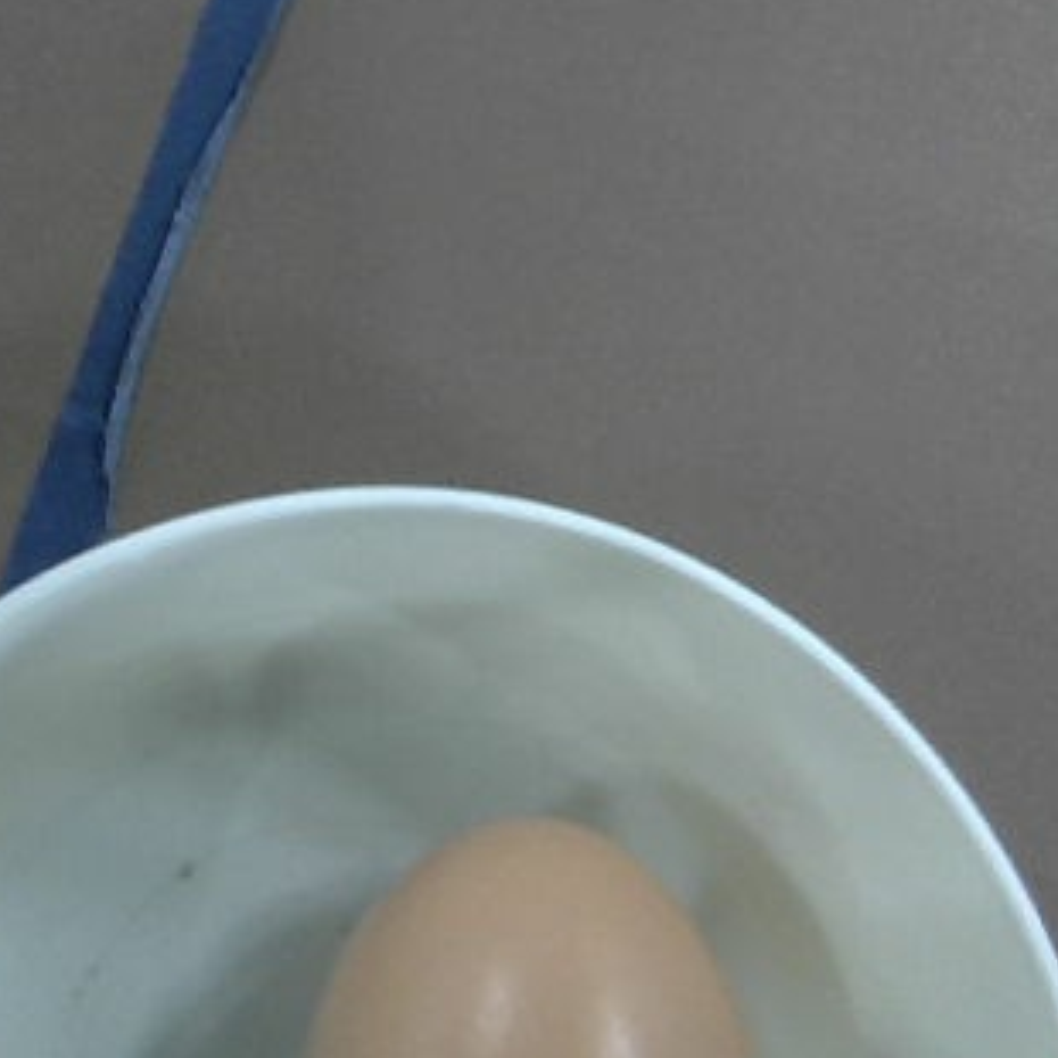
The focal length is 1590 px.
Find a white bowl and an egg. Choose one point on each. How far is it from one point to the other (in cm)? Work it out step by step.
White bowl: pixel (59, 885), depth ≈ 16.8 cm
Egg: pixel (530, 984), depth ≈ 14.9 cm
Difference across the image ≈ 4.8 cm
Depth difference = 16.8 - 14.9 = 1.9 cm
Straight-line distance = √(difference across the image² + depth difference²) = √(4.8² + 1.9²) = 5.2 cm
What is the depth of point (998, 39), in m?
0.214
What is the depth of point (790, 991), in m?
0.173
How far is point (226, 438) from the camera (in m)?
0.186
